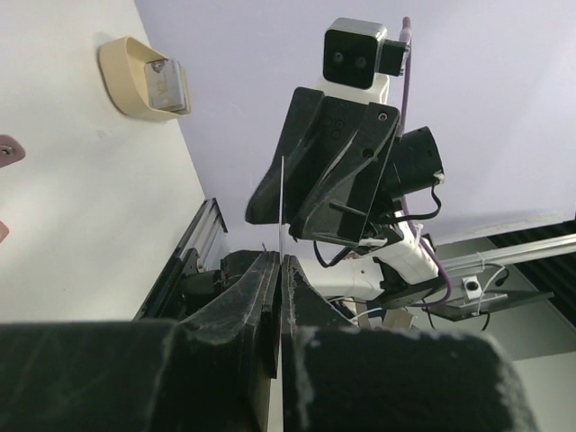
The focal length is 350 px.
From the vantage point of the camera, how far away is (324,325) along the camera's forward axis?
7.6 centimetres

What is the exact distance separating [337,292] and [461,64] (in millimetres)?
514

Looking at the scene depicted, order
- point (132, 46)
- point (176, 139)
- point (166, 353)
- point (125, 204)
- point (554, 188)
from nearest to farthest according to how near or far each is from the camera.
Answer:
point (166, 353) < point (125, 204) < point (132, 46) < point (176, 139) < point (554, 188)

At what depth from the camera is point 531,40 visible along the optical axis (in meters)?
0.67

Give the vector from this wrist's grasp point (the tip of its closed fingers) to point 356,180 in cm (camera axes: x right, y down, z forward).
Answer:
(5.1, -4.4, 10.1)

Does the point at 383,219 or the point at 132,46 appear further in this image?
the point at 132,46

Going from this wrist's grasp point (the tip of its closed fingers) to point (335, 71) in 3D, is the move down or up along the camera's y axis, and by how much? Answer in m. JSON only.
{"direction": "up", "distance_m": 0.133}

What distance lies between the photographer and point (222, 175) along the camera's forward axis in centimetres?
80.3

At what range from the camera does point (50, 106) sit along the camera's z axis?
1.176 ft

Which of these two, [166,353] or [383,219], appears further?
[383,219]

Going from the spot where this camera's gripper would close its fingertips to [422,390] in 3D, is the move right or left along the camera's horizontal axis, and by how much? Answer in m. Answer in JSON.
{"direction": "right", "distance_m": 0.016}

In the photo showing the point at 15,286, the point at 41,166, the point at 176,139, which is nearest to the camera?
the point at 15,286

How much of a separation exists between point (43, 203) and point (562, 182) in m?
0.98

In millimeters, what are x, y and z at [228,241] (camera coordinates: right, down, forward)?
(-158, 55, 873)

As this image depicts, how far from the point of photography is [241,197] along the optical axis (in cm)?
82.9

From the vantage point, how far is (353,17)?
25.85 inches

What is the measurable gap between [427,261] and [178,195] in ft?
1.42

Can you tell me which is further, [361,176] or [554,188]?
[554,188]

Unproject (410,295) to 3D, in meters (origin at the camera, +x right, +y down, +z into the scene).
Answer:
(0.187, 0.120, 0.552)

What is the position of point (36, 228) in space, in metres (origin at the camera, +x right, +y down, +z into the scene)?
(-0.227, 0.008, 0.310)

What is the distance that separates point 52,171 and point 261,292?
34.2 cm

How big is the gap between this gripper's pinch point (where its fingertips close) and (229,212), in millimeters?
713

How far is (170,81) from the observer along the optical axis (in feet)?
1.92

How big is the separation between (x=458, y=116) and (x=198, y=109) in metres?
0.55

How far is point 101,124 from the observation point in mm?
440

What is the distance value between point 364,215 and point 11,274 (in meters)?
0.28

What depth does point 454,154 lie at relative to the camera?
2.529ft
